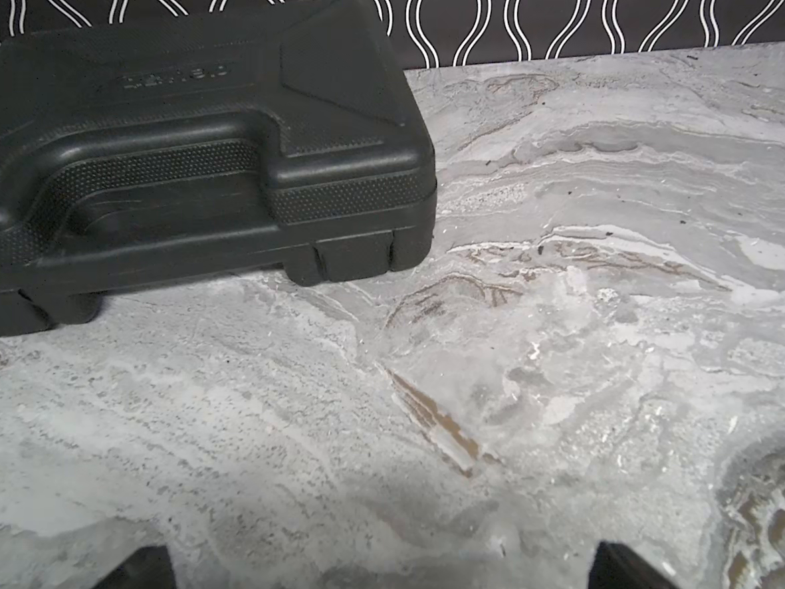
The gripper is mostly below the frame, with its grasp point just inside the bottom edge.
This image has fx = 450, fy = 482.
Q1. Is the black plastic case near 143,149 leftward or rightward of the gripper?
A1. left

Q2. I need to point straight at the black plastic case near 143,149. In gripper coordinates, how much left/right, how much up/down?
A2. left 10.6 centimeters and up 6.2 centimeters

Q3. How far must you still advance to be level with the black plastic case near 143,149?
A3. 14.5 centimeters

